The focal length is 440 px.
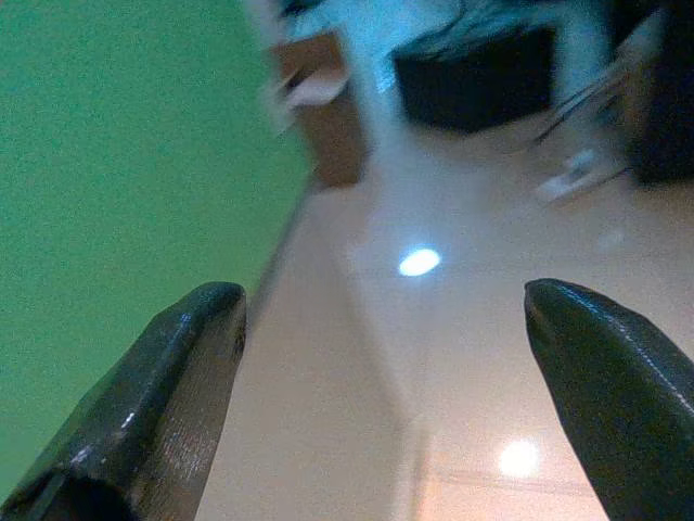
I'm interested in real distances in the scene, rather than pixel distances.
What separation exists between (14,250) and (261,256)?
18.5 cm

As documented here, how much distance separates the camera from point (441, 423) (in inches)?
33.36

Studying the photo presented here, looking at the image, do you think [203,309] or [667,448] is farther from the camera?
[203,309]

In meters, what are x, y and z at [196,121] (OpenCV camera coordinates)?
(-0.102, -0.092, 0.286)

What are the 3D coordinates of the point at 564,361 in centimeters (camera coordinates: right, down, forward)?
(4.1, 1.9, 8.5)

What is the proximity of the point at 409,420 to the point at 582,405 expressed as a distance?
0.772m

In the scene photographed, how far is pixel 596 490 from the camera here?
0.076 m

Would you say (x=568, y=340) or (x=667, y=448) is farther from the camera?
(x=568, y=340)

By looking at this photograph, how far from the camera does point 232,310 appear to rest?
90 mm

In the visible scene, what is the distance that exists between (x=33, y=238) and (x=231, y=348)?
0.150m

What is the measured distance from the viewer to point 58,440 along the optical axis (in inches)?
2.28

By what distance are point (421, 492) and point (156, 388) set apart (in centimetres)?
79.2

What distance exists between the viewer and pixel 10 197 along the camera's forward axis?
179 millimetres

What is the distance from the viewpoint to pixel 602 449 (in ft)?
0.243

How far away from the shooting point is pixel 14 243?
179 mm

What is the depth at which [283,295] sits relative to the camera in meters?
0.381

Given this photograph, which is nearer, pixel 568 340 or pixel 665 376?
pixel 665 376

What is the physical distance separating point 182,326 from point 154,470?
0.023 meters

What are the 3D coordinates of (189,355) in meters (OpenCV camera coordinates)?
(-0.026, 0.015, 0.070)

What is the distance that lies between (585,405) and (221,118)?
0.296 m

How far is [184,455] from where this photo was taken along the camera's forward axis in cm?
6.8
